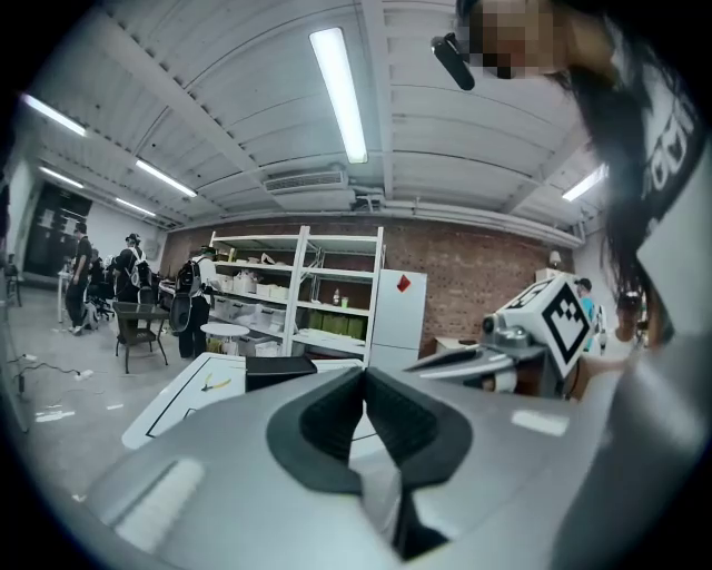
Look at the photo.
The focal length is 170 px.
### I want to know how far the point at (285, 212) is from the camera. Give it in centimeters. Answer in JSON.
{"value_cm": 280.5}

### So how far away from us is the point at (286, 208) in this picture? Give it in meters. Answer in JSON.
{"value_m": 2.710}

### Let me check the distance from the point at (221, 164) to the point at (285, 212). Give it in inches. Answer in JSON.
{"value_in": 53.8}

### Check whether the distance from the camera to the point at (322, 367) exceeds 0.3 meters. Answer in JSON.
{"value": true}

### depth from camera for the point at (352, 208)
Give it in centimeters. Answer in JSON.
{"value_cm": 259.3}

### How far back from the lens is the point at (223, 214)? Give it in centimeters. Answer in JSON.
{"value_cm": 328.0}

